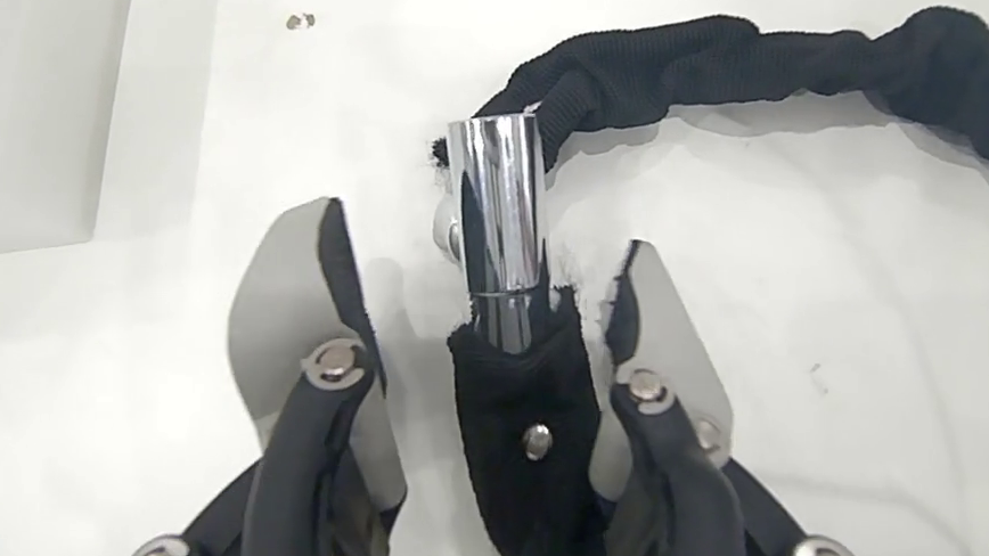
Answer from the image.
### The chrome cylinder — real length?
about 4.8 centimetres

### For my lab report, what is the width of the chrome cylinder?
about 1.6 centimetres

